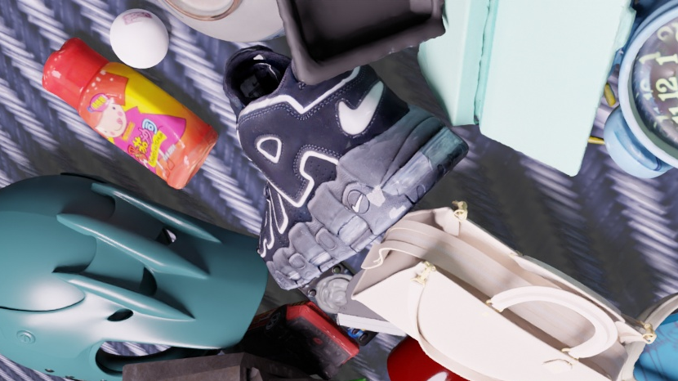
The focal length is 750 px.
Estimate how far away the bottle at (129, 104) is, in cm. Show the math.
Edges: (52, 53), (203, 164)
True size ≈ 14.8 cm
Size in the image = √((203 − 52)² + (164 − 53)²) = 187 px
Depth = focal length × true size ÷ size in the image = 750 × 14.8 ÷ 187 = 59.4 cm
